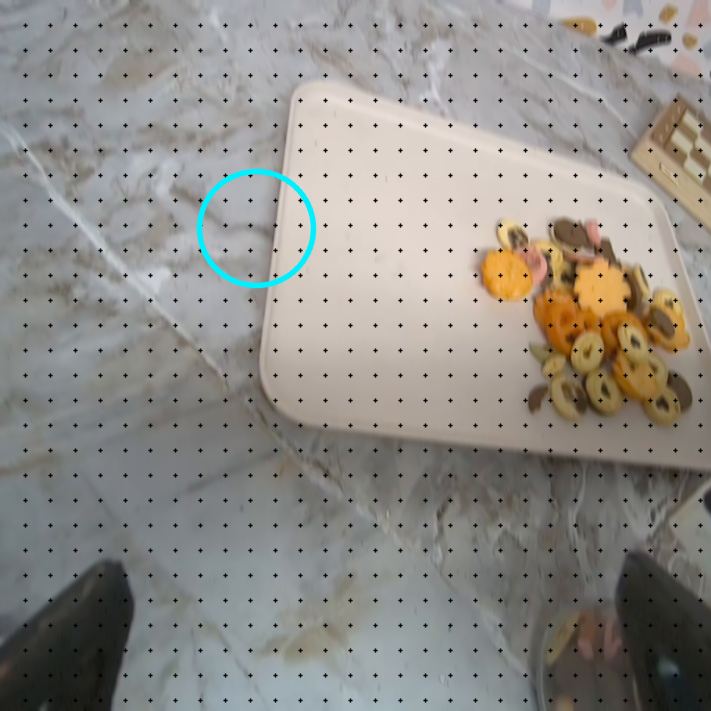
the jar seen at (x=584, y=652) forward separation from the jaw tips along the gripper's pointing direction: 8 cm
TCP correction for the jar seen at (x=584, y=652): 11 cm right; 17 cm down
